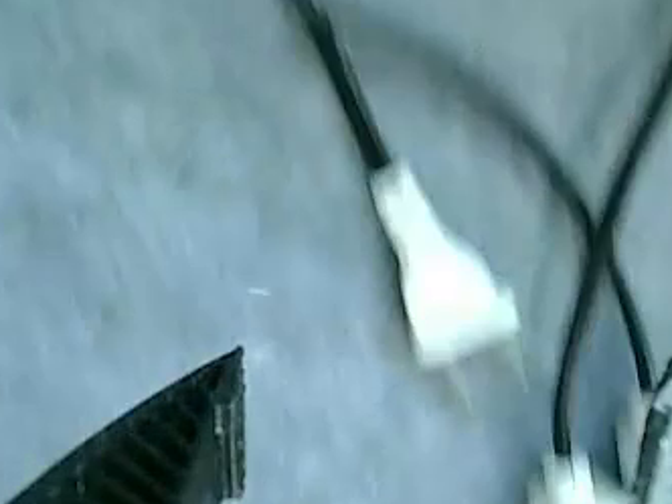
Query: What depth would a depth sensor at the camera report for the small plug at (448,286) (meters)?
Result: ~0.199 m
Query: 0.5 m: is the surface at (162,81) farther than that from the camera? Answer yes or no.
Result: No
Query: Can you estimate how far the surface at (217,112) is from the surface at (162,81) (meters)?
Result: ~0.013 m
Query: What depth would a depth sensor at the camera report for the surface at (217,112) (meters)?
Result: ~0.191 m
